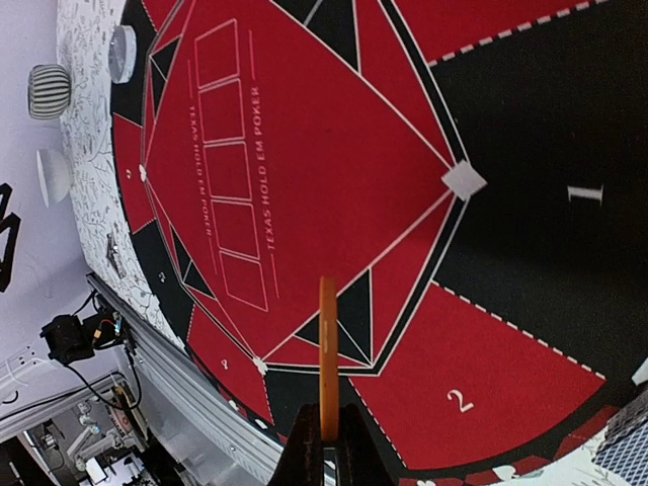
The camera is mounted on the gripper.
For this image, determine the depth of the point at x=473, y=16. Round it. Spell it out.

Four inches

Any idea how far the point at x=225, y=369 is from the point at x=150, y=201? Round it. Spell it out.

Seven inches

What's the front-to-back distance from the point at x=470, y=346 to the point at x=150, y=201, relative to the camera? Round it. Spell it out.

Six inches

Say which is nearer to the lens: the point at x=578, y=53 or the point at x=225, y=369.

The point at x=578, y=53

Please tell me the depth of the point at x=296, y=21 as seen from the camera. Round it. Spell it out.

Six inches

